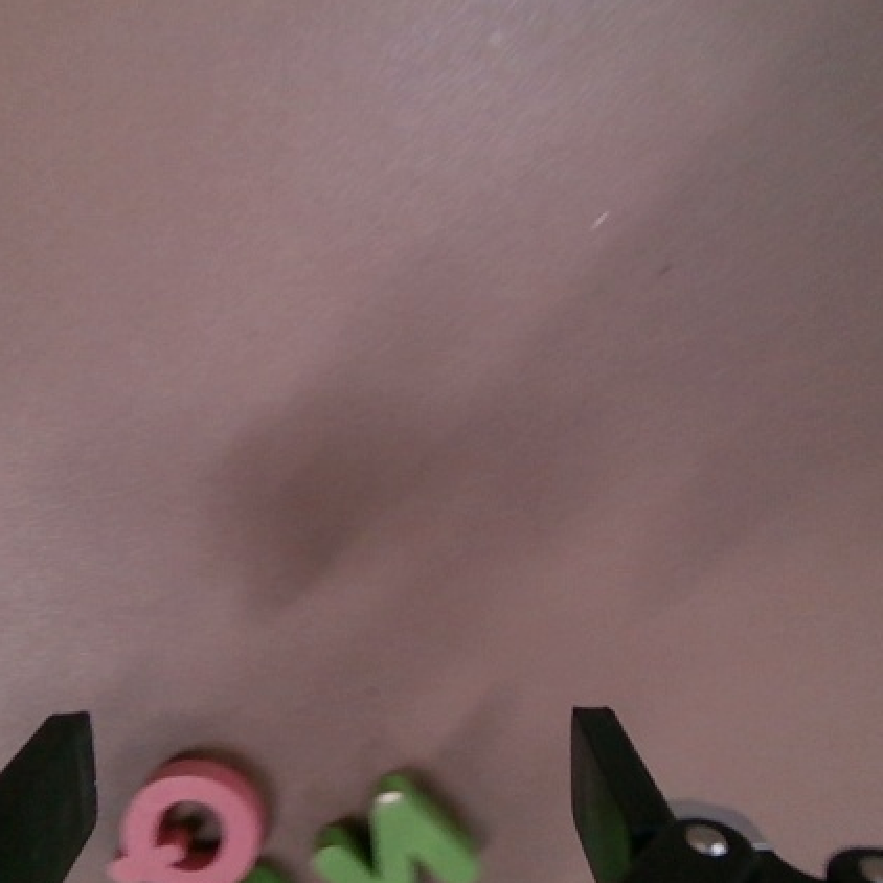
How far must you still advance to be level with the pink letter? 2.8 centimeters
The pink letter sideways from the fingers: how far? 4.4 centimeters to the left
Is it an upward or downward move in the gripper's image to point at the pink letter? Down
